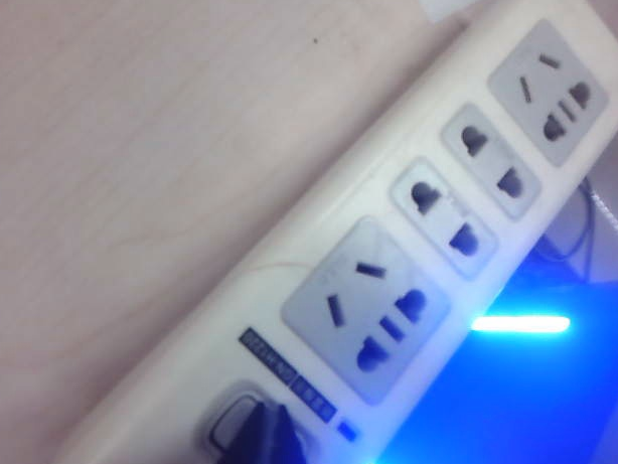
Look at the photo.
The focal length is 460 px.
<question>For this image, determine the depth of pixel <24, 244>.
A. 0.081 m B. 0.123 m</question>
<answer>B</answer>
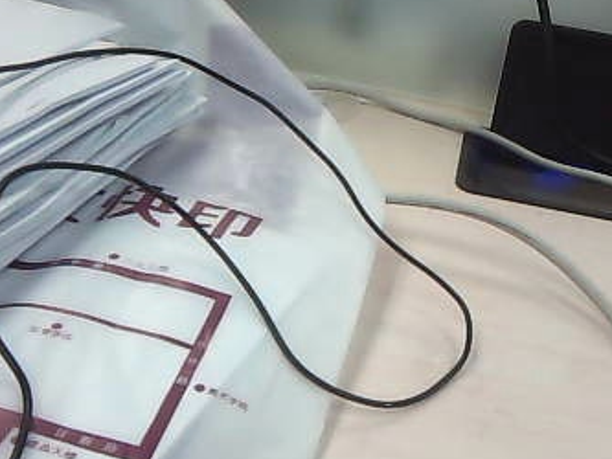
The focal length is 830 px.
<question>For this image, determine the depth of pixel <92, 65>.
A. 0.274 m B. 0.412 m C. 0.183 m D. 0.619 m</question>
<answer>B</answer>
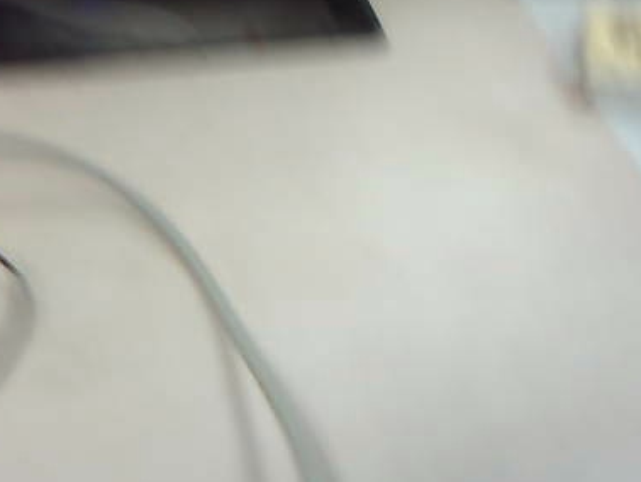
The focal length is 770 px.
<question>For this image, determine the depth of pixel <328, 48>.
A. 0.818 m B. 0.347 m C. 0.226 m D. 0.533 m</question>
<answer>D</answer>
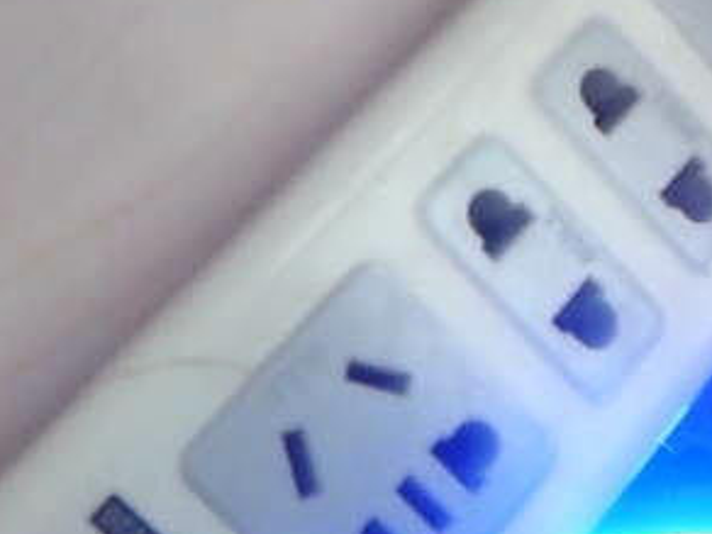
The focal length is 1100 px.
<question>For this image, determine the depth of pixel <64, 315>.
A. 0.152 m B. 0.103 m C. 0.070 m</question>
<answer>A</answer>
